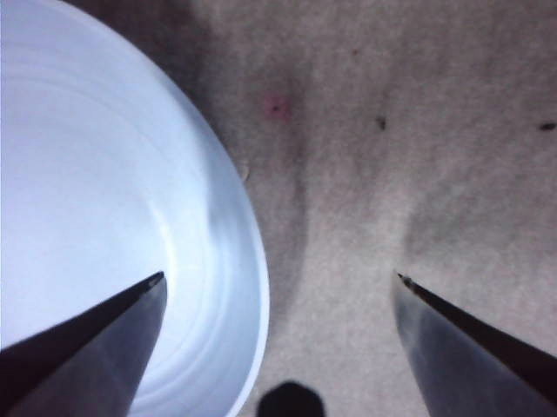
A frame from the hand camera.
> is the spot at pixel column 147, row 31 further away than 0.07 metres from cam
Write 1 for yes and 0 for no.
1
> checking depth order, the spot at pixel column 53, row 117 or the spot at pixel column 75, row 388 nearer the camera?
spot at pixel column 75, row 388
> The spot at pixel column 201, row 28 is how far from the camera in meters? Digits only.
0.141
> distance camera the spot at pixel column 231, row 31
Use meters. Digits only.
0.140
